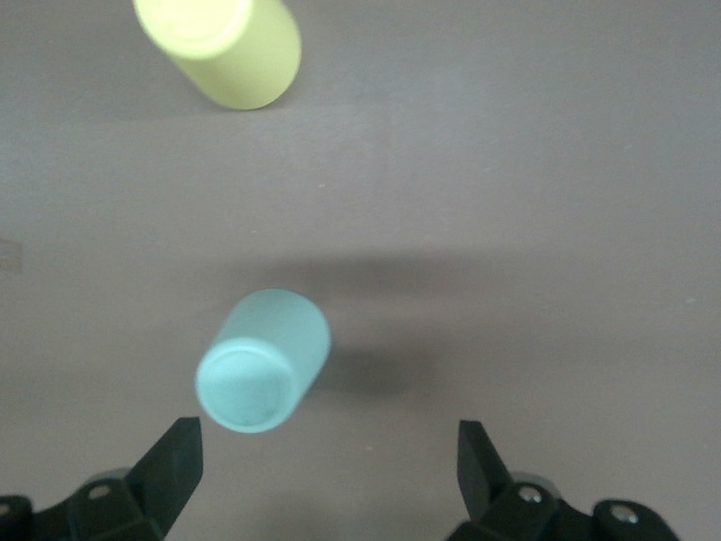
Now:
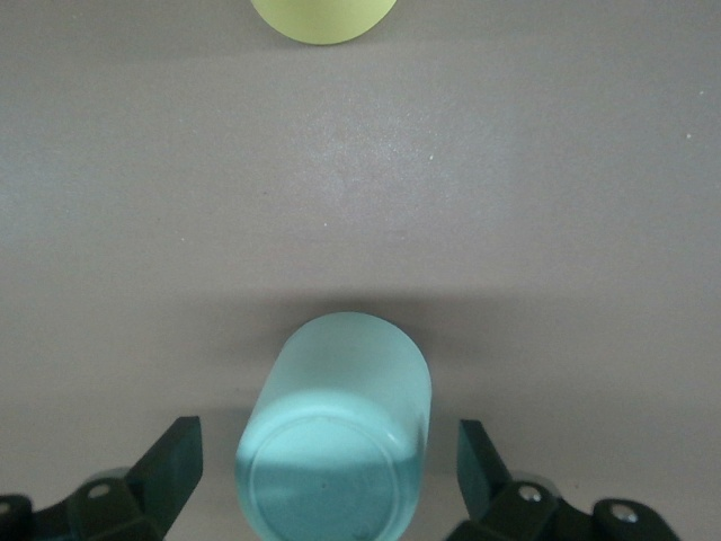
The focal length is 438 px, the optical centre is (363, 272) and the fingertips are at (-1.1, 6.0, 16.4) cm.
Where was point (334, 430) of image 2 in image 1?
[248, 359]
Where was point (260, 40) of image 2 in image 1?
[201, 106]
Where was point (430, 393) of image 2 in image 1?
[329, 336]
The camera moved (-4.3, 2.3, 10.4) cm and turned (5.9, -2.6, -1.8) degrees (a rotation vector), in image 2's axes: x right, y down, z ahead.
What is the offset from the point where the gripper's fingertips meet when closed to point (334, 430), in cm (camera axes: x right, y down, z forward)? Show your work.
Same point in image 1: (248, 359)
Lens distortion: small
Without the rotation = (248, 359) rotated by (-5.9, 2.6, 1.8) degrees = (263, 402)
Disparity in x = 263 − 334 = -71 px
Pixels from centre = 263 − 363 = -100 px
Depth = (focal length × move right − pixels from centre × move ahead) / disparity = (438 × (-4.3) − (-100) × 10.4) / (-71) = (-1883.4 − (-1040)) / (-71) = -843.4 / (-71) = 11.9 cm
Right of the camera = (x − centre x) × depth / focal length = (334 − 363) × 11.9 / 438 = -0.8 cm
Down from the camera = (y − centre y) × depth / focal length = (430 − 272) × 11.9 / 438 = 4.3 cm
From the fingertips = (right, down, depth) − fingertips = (-0.8, 4.3, 11.9) − (-1.1, 6.0, 16.4) = (0.3, -1.7, -4.5) cm
Between the fingers? no
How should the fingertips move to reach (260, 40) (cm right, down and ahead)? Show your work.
Same point in image 1: (201, 106)
Lens distortion: small
Without the rotation = (201, 106) rotated by (-5.9, 2.6, 1.8) degrees = (232, 153)
Disparity in y = 153 − 40 = 113 px
Pixels from centre = 153 − 272 = -119 px
Depth = (focal length × move down − pixels from centre × move ahead) / disparity = (438 × 2.3 − (-119) × 10.4) / 113 = (1007.4 − (-1237.6)) / 113 = 2245 / 113 = 19.9 cm
Right of the camera ≈ -4.7 cm
Down from the camera ≈ -10.7 cm
From the fingertips = (right, down, depth) − fingertips = (-4.7, -10.7, 19.9) − (-1.1, 6.0, 16.4) = (-3.6, -16.7, 3.5) cm
Between the fingers? no
